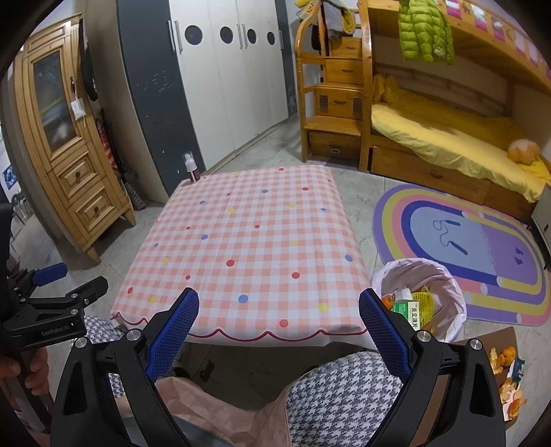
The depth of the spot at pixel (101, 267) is 972 mm.
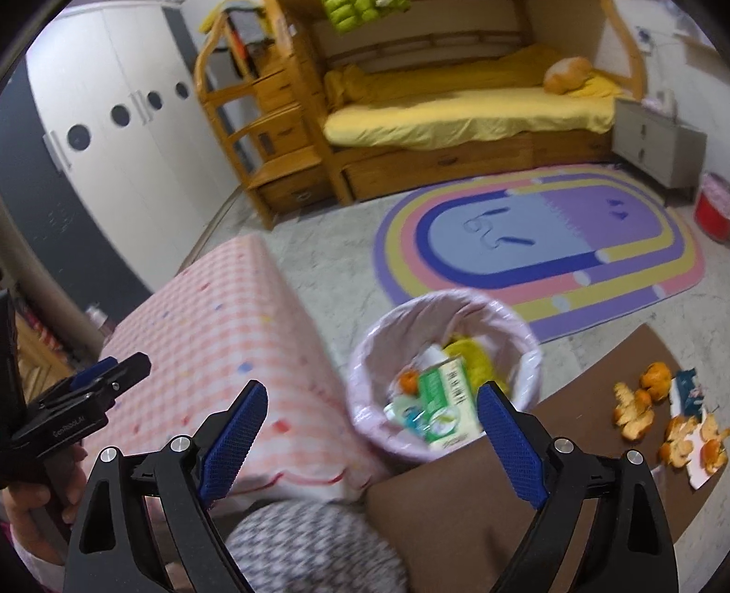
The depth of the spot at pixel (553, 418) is 258 mm.
